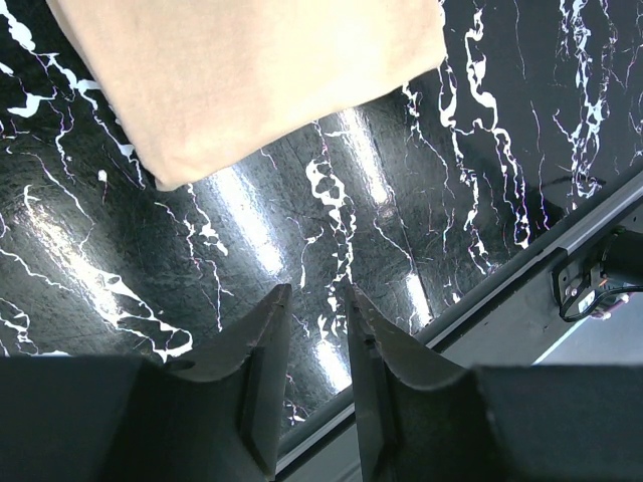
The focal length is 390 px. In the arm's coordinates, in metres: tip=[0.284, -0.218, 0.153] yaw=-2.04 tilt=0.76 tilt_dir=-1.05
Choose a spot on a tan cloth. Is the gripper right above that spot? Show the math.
Tan cloth: at (206, 80)
Spot straight below the gripper: (225, 225)
Error right in the picture ~ -0.014 m
Error up in the picture ~ 0.089 m
Picture right, in the arm's axes = (cos(yaw), sin(yaw)) = (cos(-2.04), sin(-2.04)) = (-0.452, -0.892)
Picture up, in the arm's axes = (-sin(yaw), cos(yaw)) = (0.892, -0.452)
Move = error right * picture right + error up * picture up = -0.014 * (-0.452, -0.892) + 0.089 * (0.892, -0.452) = (0.086, -0.028) m
Goal = tip + move = (0.284, -0.218) + (0.086, -0.028) = (0.370, -0.246) m
Length of the move = sqrt(0.086**2 + (-0.028)**2) = 0.090 m
Lined up (within 0.02 m)? 0.090 >= 0.02, so no
